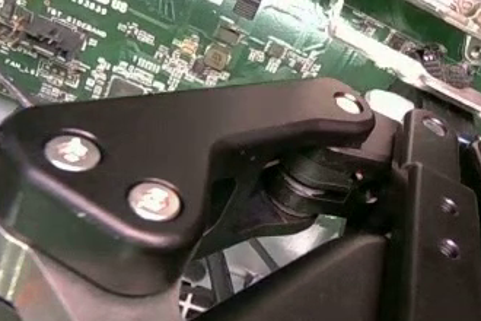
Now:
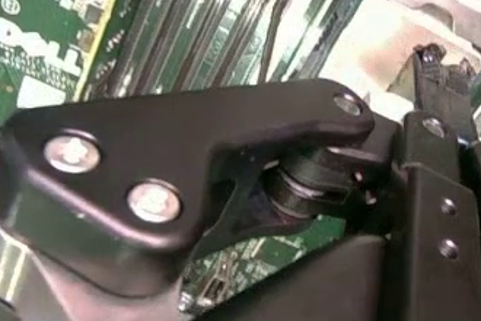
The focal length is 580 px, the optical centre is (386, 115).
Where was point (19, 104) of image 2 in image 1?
out of view
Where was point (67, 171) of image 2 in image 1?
on the gripper
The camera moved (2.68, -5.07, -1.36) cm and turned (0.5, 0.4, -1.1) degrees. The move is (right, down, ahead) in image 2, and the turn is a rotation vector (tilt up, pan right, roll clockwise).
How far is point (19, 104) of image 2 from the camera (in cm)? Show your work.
Match in image 1: out of view, so can't triangulate
Estimated depth ≈ 18.8 cm
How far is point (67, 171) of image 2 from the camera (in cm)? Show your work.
Match in image 1: it moves with the camera, so can't triangulate
Estimated depth ≈ 6.8 cm
